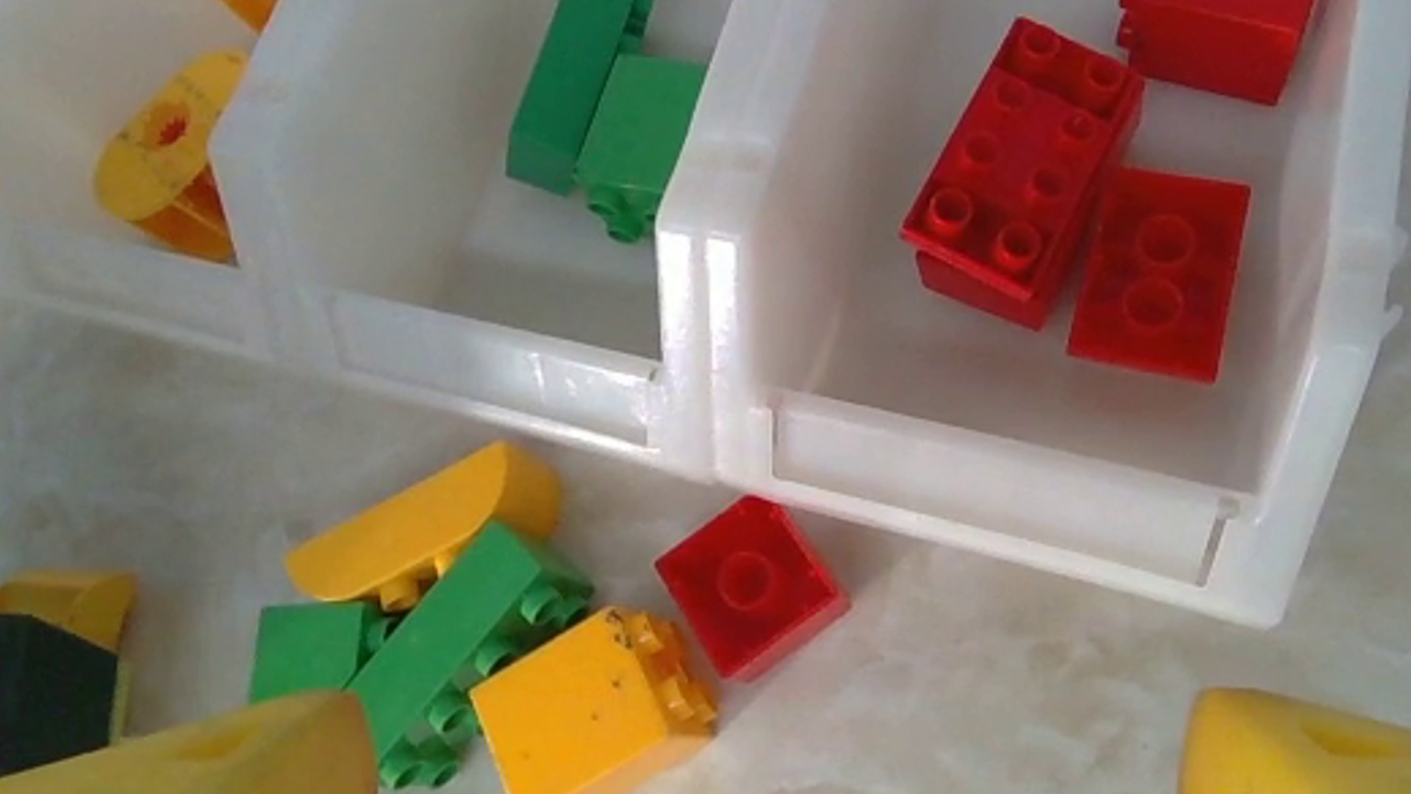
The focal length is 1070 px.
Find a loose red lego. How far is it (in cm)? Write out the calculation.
Position in the image: (751, 588)
Endpoints: (705, 526), (792, 648)
Size in the image = sqrt((792 - 705)**2 + (648 - 526)**2) = 150 px
Actual size ~ 3.4 cm
Distance = focal length * actual size / size in the image = 1070 * 3.4 / 150 = 24.3 cm
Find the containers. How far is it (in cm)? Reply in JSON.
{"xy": [719, 221], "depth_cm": 21.0}
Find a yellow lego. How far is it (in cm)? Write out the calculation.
Position in the image: (583, 711)
Endpoints: (499, 769), (689, 654)
Size in the image = sqrt((689 - 499)**2 + (769 - 654)**2) = 222 px
Actual size ~ 5.0 cm
Distance = focal length * actual size / size in the image = 1070 * 5.0 / 222 = 24.1 cm
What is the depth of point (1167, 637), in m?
0.235
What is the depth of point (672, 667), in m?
0.249
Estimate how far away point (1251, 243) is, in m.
0.258
